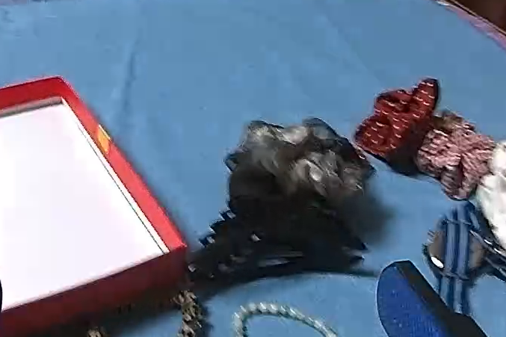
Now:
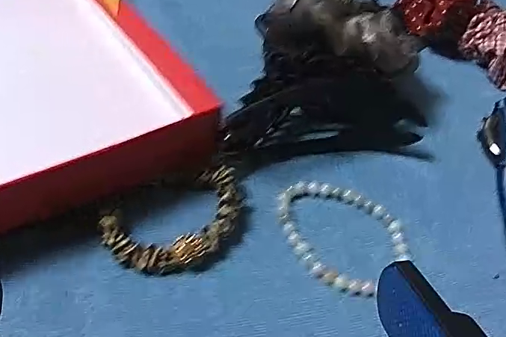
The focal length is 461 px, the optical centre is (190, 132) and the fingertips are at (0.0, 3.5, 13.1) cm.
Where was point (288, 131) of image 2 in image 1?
[248, 259]
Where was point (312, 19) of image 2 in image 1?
[265, 166]
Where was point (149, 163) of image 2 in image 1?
[127, 289]
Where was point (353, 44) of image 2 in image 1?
[301, 185]
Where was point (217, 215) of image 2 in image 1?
[181, 332]
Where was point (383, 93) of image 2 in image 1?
[330, 222]
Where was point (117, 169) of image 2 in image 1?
[102, 294]
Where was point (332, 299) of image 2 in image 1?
out of view
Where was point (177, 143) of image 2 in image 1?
[151, 274]
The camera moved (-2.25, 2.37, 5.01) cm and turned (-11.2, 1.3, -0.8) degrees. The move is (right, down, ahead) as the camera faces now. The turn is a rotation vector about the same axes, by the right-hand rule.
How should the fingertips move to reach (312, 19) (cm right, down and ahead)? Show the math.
Match in image 1: (265, 166)
Lens distortion: too large to triangulate
Depth by eye ≈ 22.3 cm
Right of the camera ≈ 6.2 cm
Down from the camera ≈ -5.7 cm
From the fingertips = (right, down, depth) − fingertips = (6.2, -5.7, 22.3) − (0.0, 3.5, 13.1) = (6.2, -9.2, 9.2) cm
Between the fingers? no
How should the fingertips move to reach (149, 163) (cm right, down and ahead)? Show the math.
Match in image 1: (127, 289)
Lens distortion: too large to triangulate
Depth by eye ≈ 19.5 cm
Right of the camera = (x − centre x) × depth / focal length = (149 − 190) × 19.5 / 461 = -1.7 cm
Down from the camera = (y − centre y) × depth / focal length = (163 − 132) × 19.5 / 461 = 1.3 cm
From the fingertips = (right, down, depth) − fingertips = (-1.7, 1.3, 19.5) − (0.0, 3.5, 13.1) = (-1.7, -2.2, 6.4) cm
Between the fingers? no
